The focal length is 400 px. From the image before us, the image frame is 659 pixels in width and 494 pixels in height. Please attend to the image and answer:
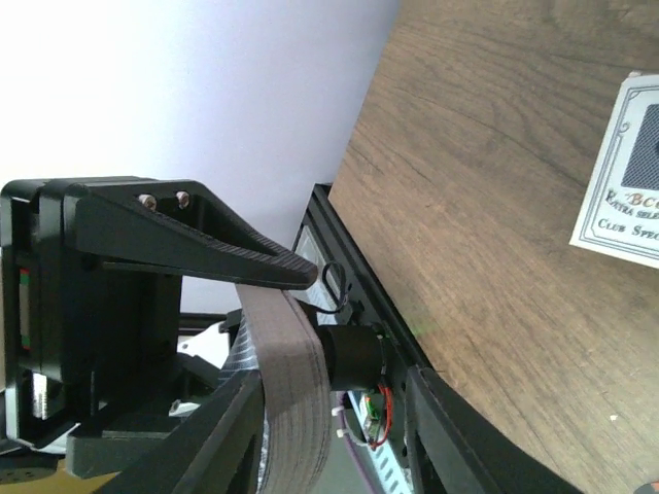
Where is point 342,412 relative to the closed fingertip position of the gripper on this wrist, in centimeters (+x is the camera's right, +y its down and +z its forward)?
(1.5, 15.0, 35.2)

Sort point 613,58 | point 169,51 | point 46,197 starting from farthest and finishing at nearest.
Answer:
point 169,51, point 613,58, point 46,197

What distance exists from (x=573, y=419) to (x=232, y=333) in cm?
24.7

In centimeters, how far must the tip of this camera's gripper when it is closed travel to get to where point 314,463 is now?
2.6

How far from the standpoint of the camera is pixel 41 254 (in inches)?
5.08

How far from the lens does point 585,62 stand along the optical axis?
0.245 meters

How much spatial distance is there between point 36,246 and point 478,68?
330 mm

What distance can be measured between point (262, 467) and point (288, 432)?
1.0 cm

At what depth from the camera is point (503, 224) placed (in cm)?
29.0

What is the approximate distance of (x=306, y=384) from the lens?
0.099 metres

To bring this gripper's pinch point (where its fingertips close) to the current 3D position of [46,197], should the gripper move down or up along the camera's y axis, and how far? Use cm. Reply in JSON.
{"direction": "up", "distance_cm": 5.0}

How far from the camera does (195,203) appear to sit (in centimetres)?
16.5

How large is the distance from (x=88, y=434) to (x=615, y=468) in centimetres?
24.9

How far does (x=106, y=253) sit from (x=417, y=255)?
0.961 feet

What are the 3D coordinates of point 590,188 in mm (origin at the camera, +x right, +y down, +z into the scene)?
(142, -31, 215)

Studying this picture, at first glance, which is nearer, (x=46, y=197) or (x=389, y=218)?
(x=46, y=197)

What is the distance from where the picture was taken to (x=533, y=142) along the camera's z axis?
0.898 ft

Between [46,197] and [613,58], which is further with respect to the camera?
[613,58]

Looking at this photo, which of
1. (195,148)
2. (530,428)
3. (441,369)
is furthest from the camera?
(195,148)

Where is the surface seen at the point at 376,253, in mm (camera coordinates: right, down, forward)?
(54, 7, 442)

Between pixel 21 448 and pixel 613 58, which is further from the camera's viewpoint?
pixel 21 448

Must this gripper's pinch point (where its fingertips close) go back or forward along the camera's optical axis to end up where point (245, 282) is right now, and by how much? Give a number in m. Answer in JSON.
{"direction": "forward", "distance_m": 0.037}

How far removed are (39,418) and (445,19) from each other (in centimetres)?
42.0

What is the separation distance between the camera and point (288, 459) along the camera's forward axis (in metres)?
0.100

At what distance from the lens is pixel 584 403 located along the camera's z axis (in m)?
0.224

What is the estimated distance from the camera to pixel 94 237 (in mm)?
125

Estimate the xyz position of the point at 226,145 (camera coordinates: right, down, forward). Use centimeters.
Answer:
(-13.9, -13.9, 54.8)
